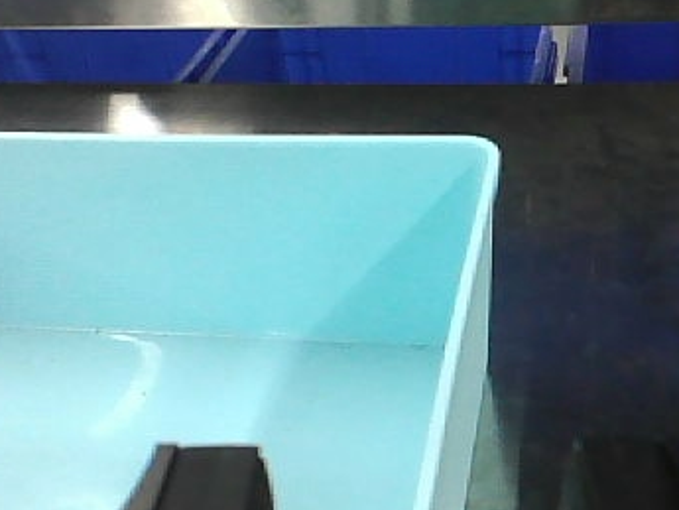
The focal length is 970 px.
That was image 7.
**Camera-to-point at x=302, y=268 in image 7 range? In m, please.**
0.416

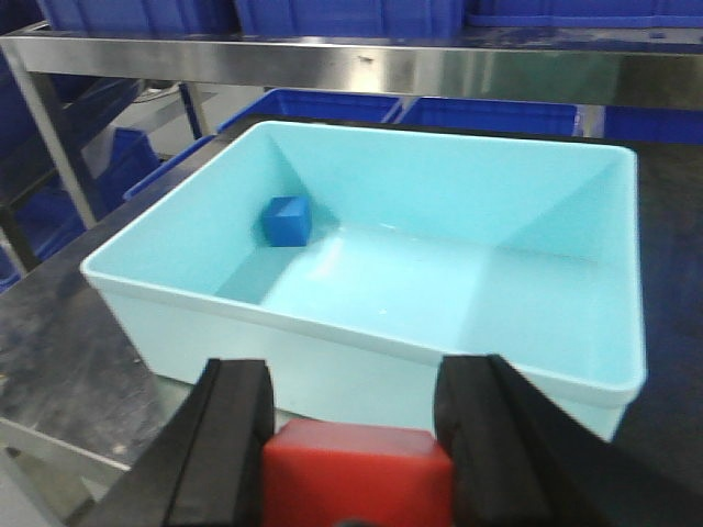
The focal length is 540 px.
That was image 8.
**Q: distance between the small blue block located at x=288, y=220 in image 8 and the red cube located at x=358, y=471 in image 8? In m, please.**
0.407

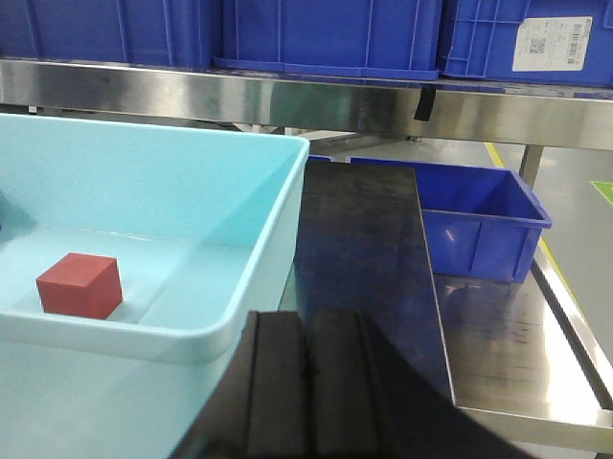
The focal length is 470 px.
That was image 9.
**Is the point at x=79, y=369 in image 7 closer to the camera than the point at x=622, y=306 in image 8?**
no

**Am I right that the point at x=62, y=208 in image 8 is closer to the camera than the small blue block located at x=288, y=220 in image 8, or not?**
no

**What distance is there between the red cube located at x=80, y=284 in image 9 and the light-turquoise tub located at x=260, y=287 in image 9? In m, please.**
0.133

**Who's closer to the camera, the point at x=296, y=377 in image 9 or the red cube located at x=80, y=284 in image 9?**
point at x=296, y=377 in image 9

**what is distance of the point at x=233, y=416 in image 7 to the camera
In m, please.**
0.407

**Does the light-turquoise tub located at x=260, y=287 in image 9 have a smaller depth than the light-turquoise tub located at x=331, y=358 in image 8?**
yes

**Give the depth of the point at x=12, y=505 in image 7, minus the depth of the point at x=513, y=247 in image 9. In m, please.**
-0.713

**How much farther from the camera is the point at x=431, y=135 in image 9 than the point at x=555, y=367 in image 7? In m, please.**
0.174

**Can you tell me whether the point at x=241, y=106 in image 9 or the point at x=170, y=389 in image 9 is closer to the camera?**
point at x=170, y=389 in image 9

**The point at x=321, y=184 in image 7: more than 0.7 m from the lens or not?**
no

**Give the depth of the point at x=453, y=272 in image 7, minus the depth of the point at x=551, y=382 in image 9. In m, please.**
-0.442

